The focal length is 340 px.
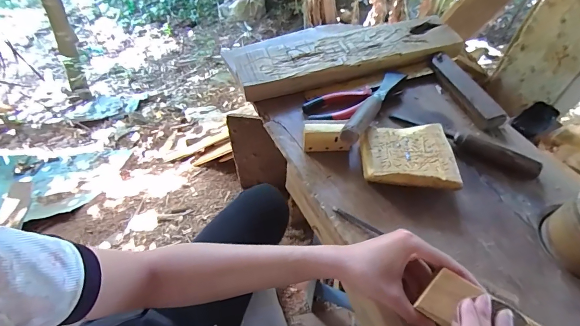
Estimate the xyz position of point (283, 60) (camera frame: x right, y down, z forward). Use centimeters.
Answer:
(-1.3, -20.1, 65.8)

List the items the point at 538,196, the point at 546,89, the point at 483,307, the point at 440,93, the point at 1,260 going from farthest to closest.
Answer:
the point at 546,89 > the point at 440,93 > the point at 538,196 > the point at 483,307 > the point at 1,260

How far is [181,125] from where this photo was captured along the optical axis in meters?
2.736

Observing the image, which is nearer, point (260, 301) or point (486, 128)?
point (486, 128)

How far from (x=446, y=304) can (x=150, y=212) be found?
1330 millimetres

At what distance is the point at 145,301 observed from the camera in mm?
424

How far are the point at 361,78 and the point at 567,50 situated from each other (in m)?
0.417

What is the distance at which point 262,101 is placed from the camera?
2.091ft

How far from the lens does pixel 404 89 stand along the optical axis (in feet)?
2.111

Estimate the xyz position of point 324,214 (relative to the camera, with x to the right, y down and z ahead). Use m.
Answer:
(0.051, 0.076, 0.492)

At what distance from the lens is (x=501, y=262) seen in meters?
0.435

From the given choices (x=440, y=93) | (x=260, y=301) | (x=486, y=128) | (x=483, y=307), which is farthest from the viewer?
(x=260, y=301)

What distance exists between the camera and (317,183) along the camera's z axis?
0.521 metres

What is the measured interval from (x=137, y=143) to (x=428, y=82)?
93.01 inches

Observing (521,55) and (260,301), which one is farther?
(260,301)

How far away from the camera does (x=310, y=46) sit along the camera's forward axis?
2.236ft

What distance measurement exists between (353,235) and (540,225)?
262mm

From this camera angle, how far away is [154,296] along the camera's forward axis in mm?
422

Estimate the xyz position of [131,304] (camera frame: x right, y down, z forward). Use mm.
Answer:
(-197, 176, 419)

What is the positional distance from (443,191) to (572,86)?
0.452m

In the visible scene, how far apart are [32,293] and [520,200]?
599 mm

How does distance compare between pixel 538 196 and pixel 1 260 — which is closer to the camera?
pixel 1 260

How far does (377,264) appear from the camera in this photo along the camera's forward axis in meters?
0.378
